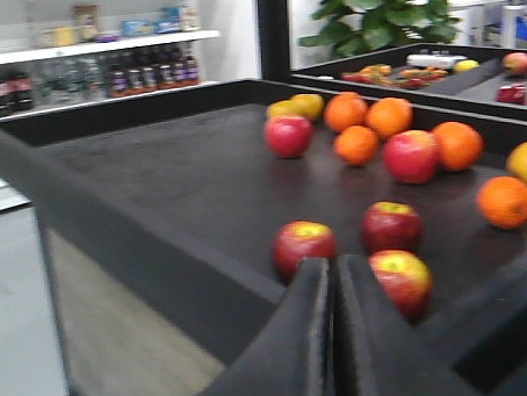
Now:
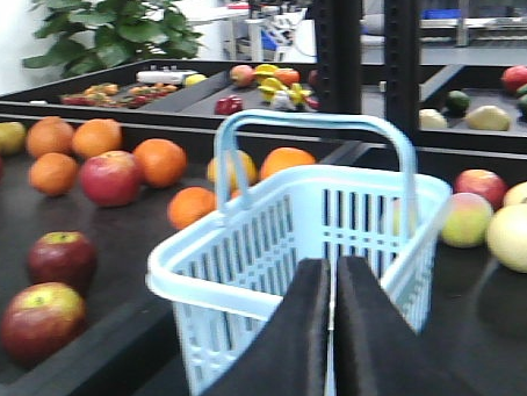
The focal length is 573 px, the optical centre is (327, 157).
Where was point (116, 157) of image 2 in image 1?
[420, 136]
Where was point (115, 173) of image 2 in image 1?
[419, 152]
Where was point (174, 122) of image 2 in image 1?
[458, 106]
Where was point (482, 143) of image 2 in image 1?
out of view
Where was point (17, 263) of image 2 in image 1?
[339, 224]
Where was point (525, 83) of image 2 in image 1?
out of view
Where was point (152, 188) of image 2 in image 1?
[444, 171]
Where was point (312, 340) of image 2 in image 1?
on the gripper
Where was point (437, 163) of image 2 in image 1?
out of view
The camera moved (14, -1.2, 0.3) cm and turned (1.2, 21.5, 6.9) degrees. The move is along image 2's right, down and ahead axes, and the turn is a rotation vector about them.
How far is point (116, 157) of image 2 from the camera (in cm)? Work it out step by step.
Same point in image 1: (420, 136)
Lens distortion: small
Corrected for the turn = (420, 136) rotated by (-1.2, -21.5, -6.9) degrees = (200, 150)
Parallax in x = 200 − 116 = 84 px
Pixels from centre = 200 − 327 = -127 px
Depth = (focal length × move right − pixels from centre × move ahead) / parallax = (573 × 14 − (-127) × 0.3) / 84 = (8022 − (-38.1)) / 84 = 8060.1 / 84 = 96.0 cm
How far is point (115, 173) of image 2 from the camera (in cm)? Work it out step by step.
Same point in image 1: (419, 152)
Lens distortion: small
Corrected for the turn = (419, 152) rotated by (-1.2, -21.5, -6.9) degrees = (201, 166)
Parallax in x = 201 − 115 = 86 px
Pixels from centre = 201 − 327 = -126 px
Depth = (focal length × move right − pixels from centre × move ahead) / parallax = (573 × 14 − (-126) × 0.3) / 86 = (8022 − (-37.8)) / 86 = 8059.8 / 86 = 93.7 cm
